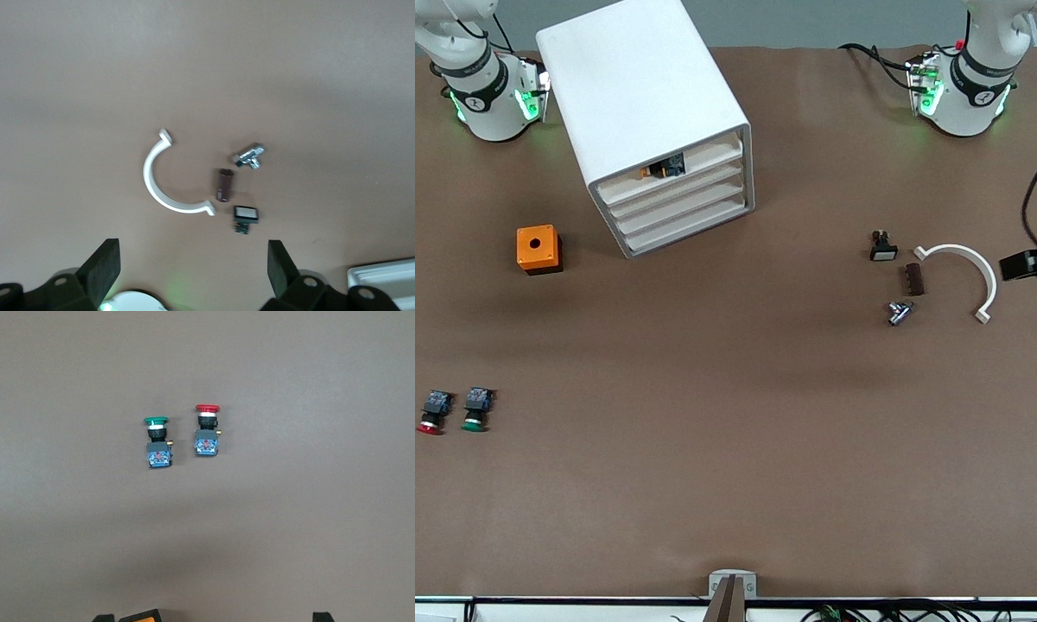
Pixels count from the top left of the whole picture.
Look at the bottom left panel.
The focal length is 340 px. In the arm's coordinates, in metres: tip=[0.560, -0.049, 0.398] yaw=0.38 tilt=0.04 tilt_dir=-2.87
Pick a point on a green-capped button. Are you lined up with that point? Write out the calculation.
Green-capped button: pixel (156, 442)
Where the gripper would land: (238, 504)
Offset right in the picture ≈ -0.124 m
Offset up in the picture ≈ 0.103 m
Picture right, in the arm's axes = (cos(yaw), sin(yaw)) = (cos(0.38), sin(0.38)) = (0.929, 0.371)
Picture up, in the arm's axes = (-sin(yaw), cos(yaw)) = (-0.371, 0.929)
Move = offset right * picture right + offset up * picture up = -0.124 * (0.929, 0.371) + 0.103 * (-0.371, 0.929) = (-0.153, 0.050) m
New position = tip + move = (0.560, -0.049) + (-0.153, 0.050) = (0.407, 0.001) m
Length of the move = sqrt((-0.153)^2 + 0.050^2) = 0.161 m
Lined up (within 0.02 m)? 0.161 >= 0.02, so no
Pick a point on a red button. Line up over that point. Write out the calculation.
Red button: pixel (207, 428)
Where the gripper would land: (238, 504)
Offset right in the picture ≈ -0.046 m
Offset up in the picture ≈ 0.123 m
Picture right, in the arm's axes = (cos(yaw), sin(yaw)) = (cos(0.38), sin(0.38)) = (0.929, 0.371)
Picture up, in the arm's axes = (-sin(yaw), cos(yaw)) = (-0.371, 0.929)
Move = offset right * picture right + offset up * picture up = -0.046 * (0.929, 0.371) + 0.123 * (-0.371, 0.929) = (-0.088, 0.097) m
New position = tip + move = (0.560, -0.049) + (-0.088, 0.097) = (0.472, 0.048) m
Length of the move = sqrt((-0.088)^2 + 0.097^2) = 0.131 m
Lined up before the move (within 0.02 m)? 0.131 >= 0.02, so no
